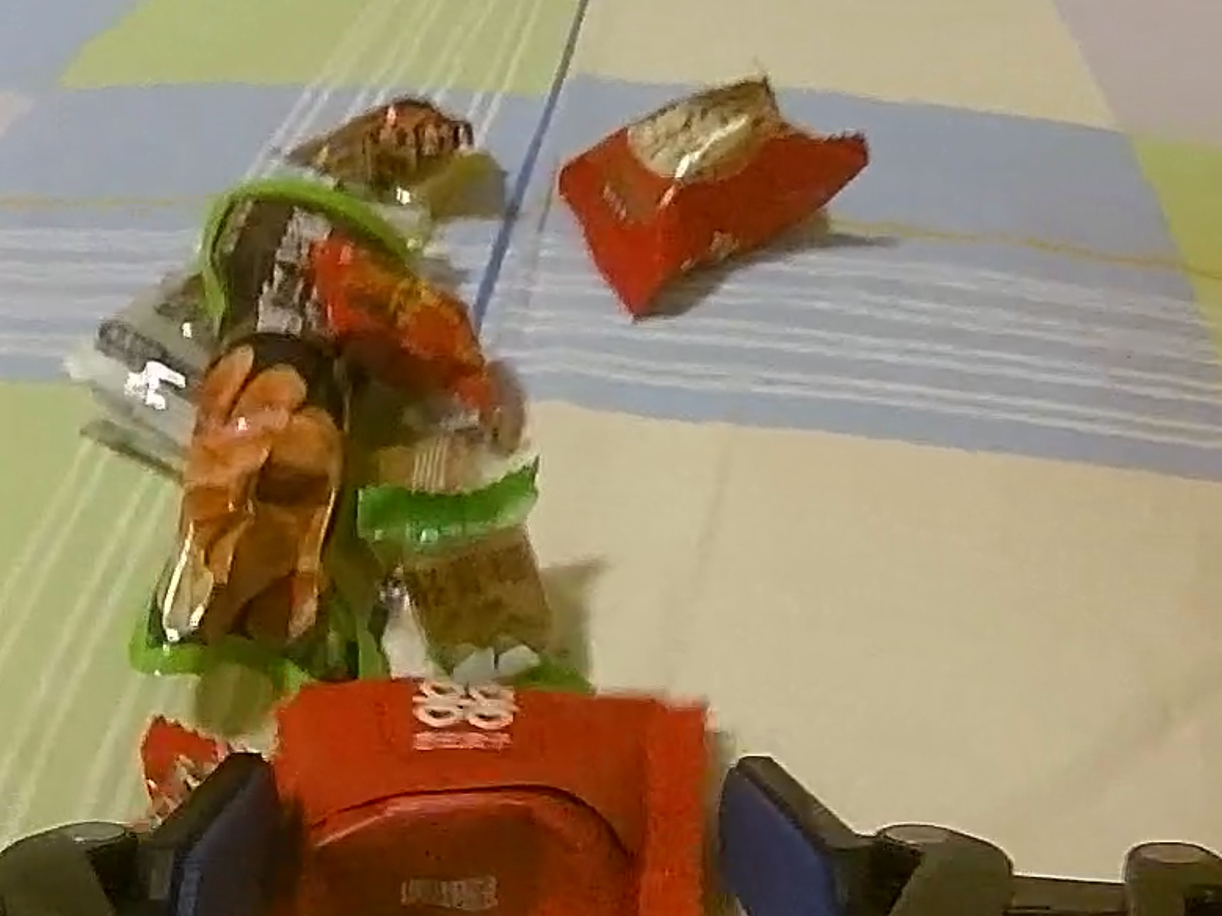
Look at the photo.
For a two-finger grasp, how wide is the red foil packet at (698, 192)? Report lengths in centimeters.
around 4.0 centimetres

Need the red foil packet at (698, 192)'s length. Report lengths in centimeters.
around 5.7 centimetres

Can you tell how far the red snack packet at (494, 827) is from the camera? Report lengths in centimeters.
around 14.9 centimetres

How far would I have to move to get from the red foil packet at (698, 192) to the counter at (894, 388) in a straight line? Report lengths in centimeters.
around 6.1 centimetres

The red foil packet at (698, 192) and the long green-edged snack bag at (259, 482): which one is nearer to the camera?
the long green-edged snack bag

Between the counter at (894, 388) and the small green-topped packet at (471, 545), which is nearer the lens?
the small green-topped packet

